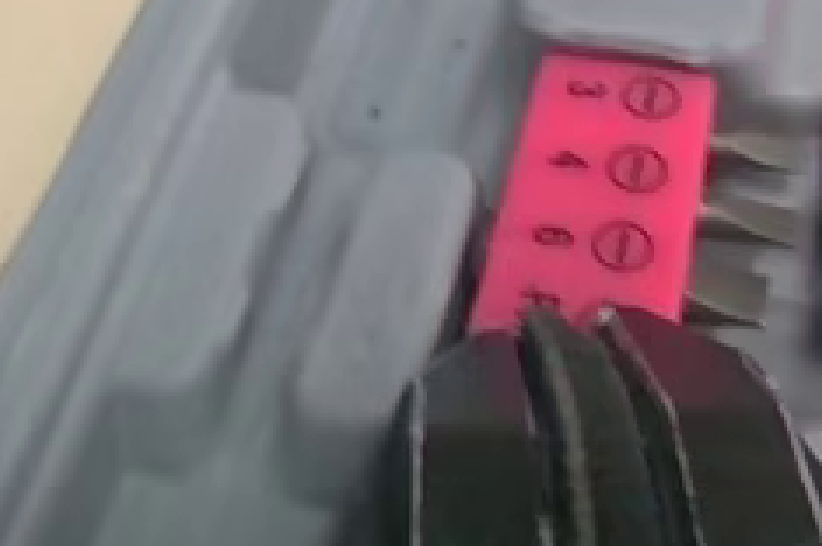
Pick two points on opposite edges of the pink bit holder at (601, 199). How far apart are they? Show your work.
Actual size ≈ 1.7 cm
Endpoints: (505, 184), (698, 215)
Apparent size = √((698 − 505)² + (215 − 184)²) = 195 px
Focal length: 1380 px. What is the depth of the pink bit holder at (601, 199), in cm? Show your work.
Depth = focal length × actual size / apparent size = 1380 × 1.7 / 195 = 12.0 cm
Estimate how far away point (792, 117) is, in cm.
12.7
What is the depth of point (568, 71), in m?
0.126
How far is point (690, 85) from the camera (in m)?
0.124
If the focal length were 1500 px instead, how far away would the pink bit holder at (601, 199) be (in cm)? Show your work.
Depth = focal length × actual size / apparent size = 1500 × 1.7 / 195 = 13.1 cm
